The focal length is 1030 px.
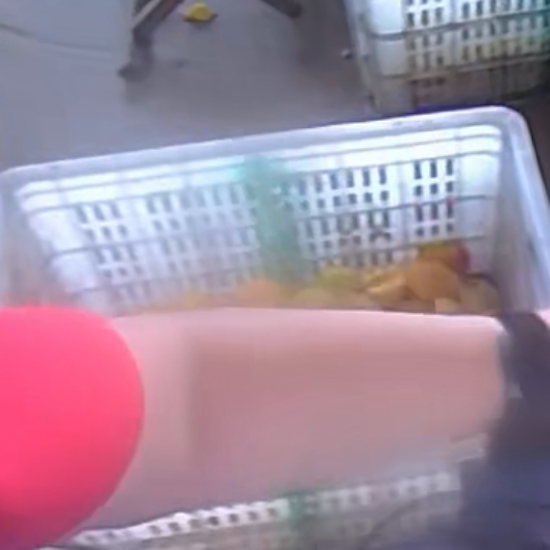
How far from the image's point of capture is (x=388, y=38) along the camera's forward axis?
128.2 cm

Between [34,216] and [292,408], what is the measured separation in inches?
25.61

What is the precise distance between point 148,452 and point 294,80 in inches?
46.65

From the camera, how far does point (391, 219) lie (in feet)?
3.738

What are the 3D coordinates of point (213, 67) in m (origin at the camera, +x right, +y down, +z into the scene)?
(-0.094, -0.315, 1.562)

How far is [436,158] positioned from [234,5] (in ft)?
2.101

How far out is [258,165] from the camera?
106.0 cm

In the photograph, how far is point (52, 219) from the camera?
1084 mm

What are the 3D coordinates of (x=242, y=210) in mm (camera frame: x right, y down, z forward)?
(-35, -70, 1116)

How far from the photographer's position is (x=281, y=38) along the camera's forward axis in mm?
1599

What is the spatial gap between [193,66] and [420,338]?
1.134 metres

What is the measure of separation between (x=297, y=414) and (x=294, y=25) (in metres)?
1.168

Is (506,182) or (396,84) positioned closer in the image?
(506,182)

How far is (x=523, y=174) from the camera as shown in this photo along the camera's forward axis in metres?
1.014

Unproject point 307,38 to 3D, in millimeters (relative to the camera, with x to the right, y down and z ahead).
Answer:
(50, -366, 1574)

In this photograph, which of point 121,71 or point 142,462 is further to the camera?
point 121,71

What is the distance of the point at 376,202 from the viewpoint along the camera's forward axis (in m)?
1.114

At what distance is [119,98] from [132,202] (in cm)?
46.5

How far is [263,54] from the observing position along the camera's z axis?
162.3 centimetres

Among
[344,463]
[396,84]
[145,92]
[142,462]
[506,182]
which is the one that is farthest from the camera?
[145,92]

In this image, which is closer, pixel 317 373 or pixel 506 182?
pixel 317 373

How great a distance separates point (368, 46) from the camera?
1335mm

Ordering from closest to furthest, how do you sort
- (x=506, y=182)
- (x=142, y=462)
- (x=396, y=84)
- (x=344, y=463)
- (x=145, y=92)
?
(x=142, y=462), (x=344, y=463), (x=506, y=182), (x=396, y=84), (x=145, y=92)
